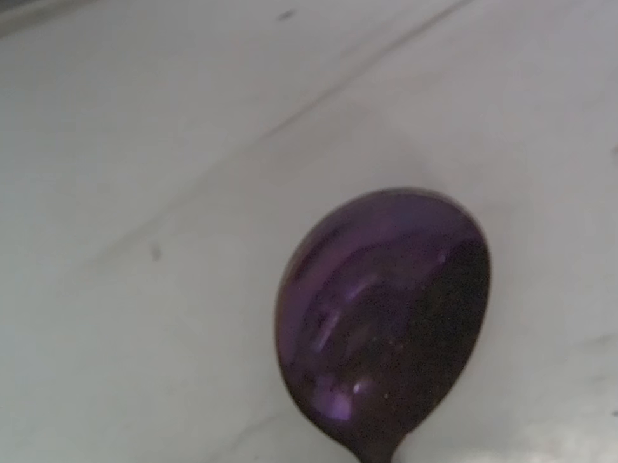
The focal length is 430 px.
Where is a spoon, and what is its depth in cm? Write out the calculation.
Position in the image: (385, 282)
Edges: (276, 323), (445, 395)
Span in pixels = sqrt((445 - 276)^2 + (395 - 323)^2) = 184 px
Real span ≈ 3.7 cm
Distance = focal length * real span / span in pixels = 430 * 3.7 / 184 = 8.6 cm
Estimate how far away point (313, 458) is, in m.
0.10
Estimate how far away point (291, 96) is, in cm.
7.9
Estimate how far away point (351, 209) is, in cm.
8.1
